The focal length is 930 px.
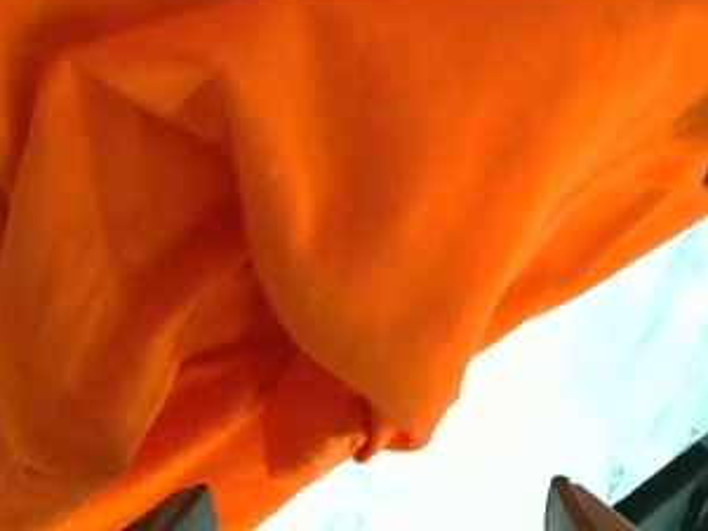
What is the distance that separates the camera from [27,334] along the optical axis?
0.443 feet

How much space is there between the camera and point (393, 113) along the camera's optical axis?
150 millimetres

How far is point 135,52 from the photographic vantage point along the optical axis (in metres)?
0.128

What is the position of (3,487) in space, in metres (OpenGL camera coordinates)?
(-0.056, -0.035, -0.144)

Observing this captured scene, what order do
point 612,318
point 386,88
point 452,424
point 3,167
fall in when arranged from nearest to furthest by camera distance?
point 3,167
point 386,88
point 452,424
point 612,318

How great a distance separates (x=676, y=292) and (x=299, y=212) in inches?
10.25

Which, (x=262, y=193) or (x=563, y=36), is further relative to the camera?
(x=563, y=36)

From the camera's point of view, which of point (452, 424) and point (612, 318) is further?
point (612, 318)

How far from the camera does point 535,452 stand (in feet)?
1.127

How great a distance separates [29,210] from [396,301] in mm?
59

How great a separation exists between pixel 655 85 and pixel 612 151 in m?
0.017

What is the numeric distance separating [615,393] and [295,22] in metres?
0.272

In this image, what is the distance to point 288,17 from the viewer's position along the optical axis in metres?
0.142

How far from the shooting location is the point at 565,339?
31.7cm

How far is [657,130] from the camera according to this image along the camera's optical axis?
0.698ft

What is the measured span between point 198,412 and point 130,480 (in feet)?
0.058

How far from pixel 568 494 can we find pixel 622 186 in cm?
15.8

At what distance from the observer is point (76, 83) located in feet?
0.415

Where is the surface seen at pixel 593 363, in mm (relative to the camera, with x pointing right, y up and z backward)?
(90, -37, -342)

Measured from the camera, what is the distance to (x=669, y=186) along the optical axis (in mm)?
292

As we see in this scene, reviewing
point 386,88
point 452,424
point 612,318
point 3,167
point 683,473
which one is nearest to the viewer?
point 3,167

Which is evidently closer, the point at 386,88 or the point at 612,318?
the point at 386,88

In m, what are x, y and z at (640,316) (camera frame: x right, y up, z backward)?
(0.111, -0.020, -0.352)
